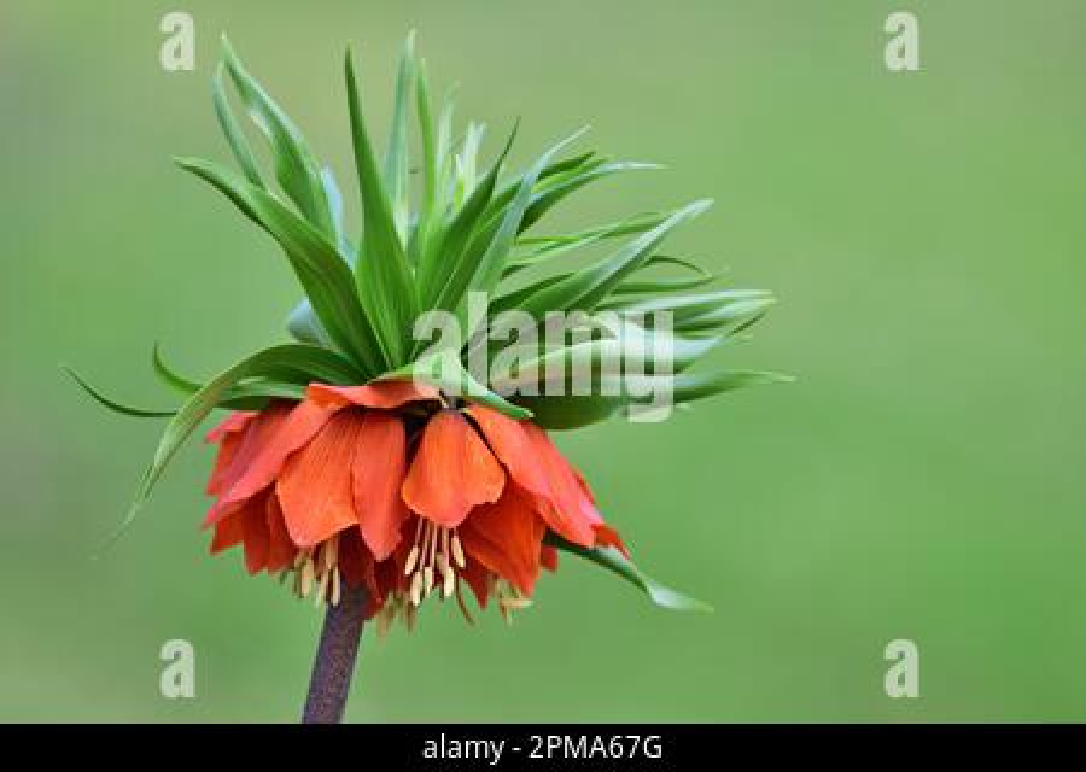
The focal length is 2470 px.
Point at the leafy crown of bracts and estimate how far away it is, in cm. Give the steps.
Location: (440, 268)
Edges: (179, 162), (758, 317)
Size in pixels = √((758 − 179)² + (317 − 162)²) = 599 px
True size ≈ 20.5 cm
Depth = focal length × true size ÷ size in pixels = 2470 × 20.5 ÷ 599 = 84.5 cm
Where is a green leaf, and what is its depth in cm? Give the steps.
Location: (380, 247)
Edges: (348, 51), (399, 365)
Size in pixels = √((399 − 348)² + (365 − 51)²) = 318 px
True size ≈ 10.6 cm
Depth = focal length × true size ÷ size in pixels = 2470 × 10.6 ÷ 318 = 82.3 cm
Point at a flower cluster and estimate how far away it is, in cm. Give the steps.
Location: (394, 498)
Edges: (211, 478), (616, 536)
Size in pixels = √((616 − 211)² + (536 − 478)²) = 409 px
True size ≈ 13.8 cm
Depth = focal length × true size ÷ size in pixels = 2470 × 13.8 ÷ 409 = 83.3 cm
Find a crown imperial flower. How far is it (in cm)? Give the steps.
Location: (413, 406)
Edges: (215, 551), (645, 165)
Size in pixels = √((645 − 215)² + (551 − 165)²) = 578 px
True size ≈ 19.5 cm
Depth = focal length × true size ÷ size in pixels = 2470 × 19.5 ÷ 578 = 83.3 cm
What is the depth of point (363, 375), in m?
0.856
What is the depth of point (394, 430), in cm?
84.1
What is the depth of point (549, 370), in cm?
83.0
